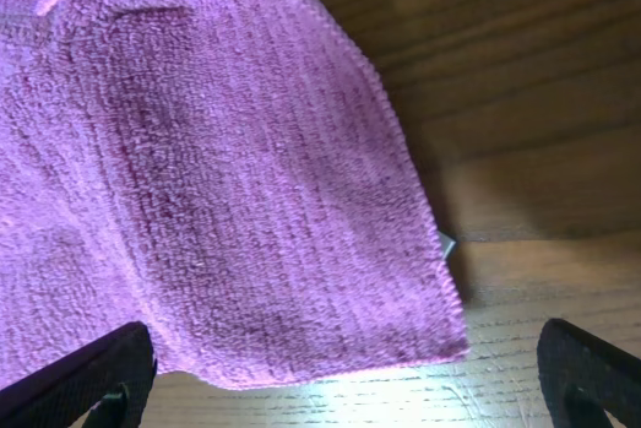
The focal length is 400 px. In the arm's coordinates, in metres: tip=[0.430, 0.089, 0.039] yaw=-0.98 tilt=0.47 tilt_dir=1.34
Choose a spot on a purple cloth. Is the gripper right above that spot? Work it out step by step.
Purple cloth: at (189, 195)
Going straight down, the gripper lands at: (378, 300)
Offset right in the image ≈ -0.068 m
Offset up in the image ≈ 0.033 m
Image right, in the arm's axes = (cos(yaw), sin(yaw)) = (cos(-0.98), sin(-0.98)) = (0.557, -0.830)
Image up, in the arm's axes = (-sin(yaw), cos(yaw)) = (0.830, 0.557)
Move = offset right × image right + offset up × image up = -0.068 × (0.557, -0.830) + 0.033 × (0.830, 0.557) = (-0.010, 0.075) m
Goal = tip + move = (0.430, 0.089) + (-0.010, 0.075) = (0.420, 0.164) m
Distance to move = √((-0.010)² + 0.075²) = 0.076 m
Lined up (within 0.02 m)? 0.076 ≥ 0.02, so no
